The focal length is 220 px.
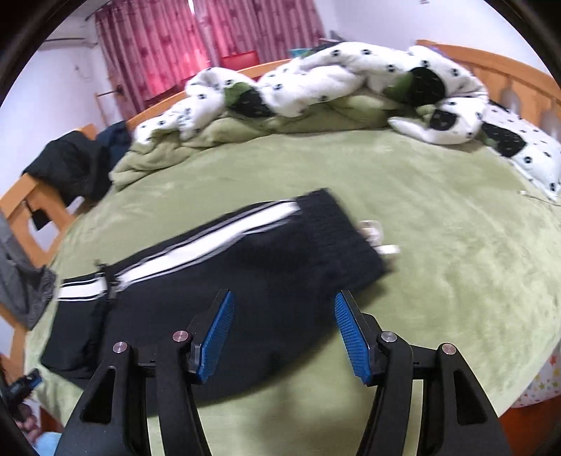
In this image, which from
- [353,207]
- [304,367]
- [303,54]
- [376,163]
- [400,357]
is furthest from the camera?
[303,54]

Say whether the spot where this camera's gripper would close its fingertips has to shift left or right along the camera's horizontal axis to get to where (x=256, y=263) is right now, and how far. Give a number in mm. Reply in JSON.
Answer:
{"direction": "left", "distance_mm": 35}

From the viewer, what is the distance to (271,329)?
8.06 inches

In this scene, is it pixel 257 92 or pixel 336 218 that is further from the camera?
pixel 257 92

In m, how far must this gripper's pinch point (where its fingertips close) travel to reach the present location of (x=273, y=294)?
0.107

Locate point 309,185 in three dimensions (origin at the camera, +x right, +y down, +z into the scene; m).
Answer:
(0.048, -0.104, 0.403)

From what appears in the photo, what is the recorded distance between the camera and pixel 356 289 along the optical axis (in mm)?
189

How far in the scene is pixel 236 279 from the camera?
256 mm

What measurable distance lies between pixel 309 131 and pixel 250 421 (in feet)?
2.301

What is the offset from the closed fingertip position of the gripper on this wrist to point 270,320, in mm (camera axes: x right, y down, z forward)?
(-15, 46, 82)

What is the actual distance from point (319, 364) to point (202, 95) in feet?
2.681

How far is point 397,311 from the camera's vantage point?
19.8 cm

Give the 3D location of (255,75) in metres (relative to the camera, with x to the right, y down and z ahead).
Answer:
(-0.134, -0.753, 0.781)

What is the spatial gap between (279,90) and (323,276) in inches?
21.93

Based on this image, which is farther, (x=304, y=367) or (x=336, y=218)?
(x=336, y=218)

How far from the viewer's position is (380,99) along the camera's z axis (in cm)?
49.3

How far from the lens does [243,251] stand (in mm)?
269

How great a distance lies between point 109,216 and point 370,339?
825mm

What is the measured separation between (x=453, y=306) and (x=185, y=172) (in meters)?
0.721

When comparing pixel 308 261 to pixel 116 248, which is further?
pixel 116 248

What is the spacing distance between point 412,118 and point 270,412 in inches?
28.78

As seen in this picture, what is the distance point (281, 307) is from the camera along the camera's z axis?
0.715 ft

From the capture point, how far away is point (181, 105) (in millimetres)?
609

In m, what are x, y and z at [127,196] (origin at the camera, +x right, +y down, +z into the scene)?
(-0.589, -0.161, 0.643)

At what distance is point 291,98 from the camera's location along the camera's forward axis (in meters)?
0.510

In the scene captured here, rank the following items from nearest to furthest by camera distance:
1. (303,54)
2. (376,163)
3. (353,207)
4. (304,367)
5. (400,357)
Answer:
1. (400,357)
2. (304,367)
3. (353,207)
4. (376,163)
5. (303,54)

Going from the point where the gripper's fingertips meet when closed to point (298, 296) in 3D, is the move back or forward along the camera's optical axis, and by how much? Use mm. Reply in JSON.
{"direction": "forward", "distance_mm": 86}
